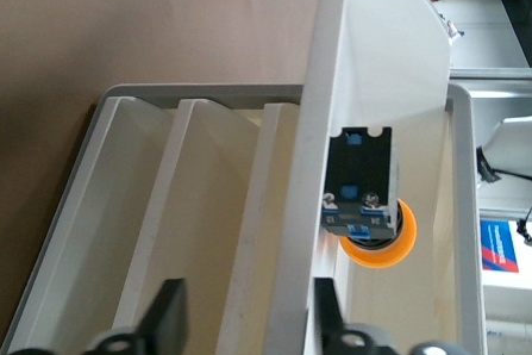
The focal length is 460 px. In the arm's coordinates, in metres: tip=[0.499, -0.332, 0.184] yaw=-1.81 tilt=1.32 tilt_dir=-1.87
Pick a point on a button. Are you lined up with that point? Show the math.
Button: pixel (369, 205)
Spot straight below the gripper: left of the image
Offset right in the image ≈ 0.041 m
Offset up in the image ≈ 0.025 m
Image right, in the arm's axes = (cos(yaw), sin(yaw)) = (cos(-1.81), sin(-1.81)) = (-0.237, -0.972)
Image up, in the arm's axes = (-sin(yaw), cos(yaw)) = (0.972, -0.237)
Move = offset right * image right + offset up * image up = 0.041 * (-0.237, -0.972) + 0.025 * (0.972, -0.237) = (0.015, -0.046) m
Goal = tip + move = (0.499, -0.332) + (0.015, -0.046) = (0.514, -0.378) m
Length of the move = sqrt(0.015^2 + (-0.046)^2) = 0.048 m
Lined up (within 0.02 m)? 0.048 >= 0.02, so no
